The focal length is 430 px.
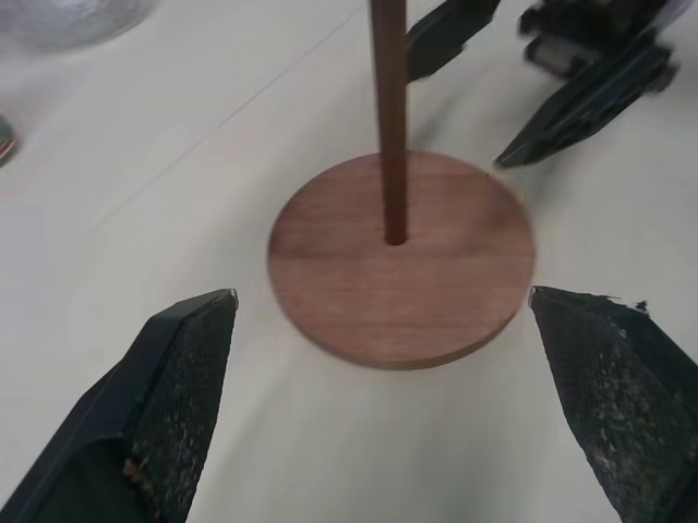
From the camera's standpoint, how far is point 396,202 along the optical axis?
0.675 feet

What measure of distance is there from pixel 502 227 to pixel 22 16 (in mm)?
510

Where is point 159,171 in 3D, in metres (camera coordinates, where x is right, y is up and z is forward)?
(-0.144, 0.070, 0.325)

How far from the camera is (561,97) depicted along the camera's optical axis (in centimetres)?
16.0

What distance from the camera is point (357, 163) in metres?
0.275

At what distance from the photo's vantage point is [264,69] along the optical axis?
40.1 centimetres

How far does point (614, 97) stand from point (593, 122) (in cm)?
1.2

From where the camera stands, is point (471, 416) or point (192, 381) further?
point (471, 416)

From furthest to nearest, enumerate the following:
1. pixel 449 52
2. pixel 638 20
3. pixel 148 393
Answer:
pixel 449 52 → pixel 638 20 → pixel 148 393

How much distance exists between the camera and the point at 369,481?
0.172m

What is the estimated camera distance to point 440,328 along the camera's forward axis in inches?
7.96

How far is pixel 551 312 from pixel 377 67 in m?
0.105

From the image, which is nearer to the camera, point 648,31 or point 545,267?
point 648,31

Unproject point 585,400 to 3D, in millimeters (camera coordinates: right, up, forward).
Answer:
(44, -26, 80)

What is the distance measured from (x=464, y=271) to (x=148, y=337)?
0.173 meters

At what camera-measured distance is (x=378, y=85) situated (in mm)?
157

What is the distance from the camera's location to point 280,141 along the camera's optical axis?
0.324 m

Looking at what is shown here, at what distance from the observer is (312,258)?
23.3 centimetres

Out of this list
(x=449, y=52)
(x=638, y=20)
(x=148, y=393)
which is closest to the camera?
(x=148, y=393)

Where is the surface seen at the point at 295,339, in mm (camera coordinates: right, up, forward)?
(-28, -39, 219)

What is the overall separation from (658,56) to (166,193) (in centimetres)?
29.0

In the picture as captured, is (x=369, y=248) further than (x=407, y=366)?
Yes

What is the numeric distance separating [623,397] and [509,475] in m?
0.108
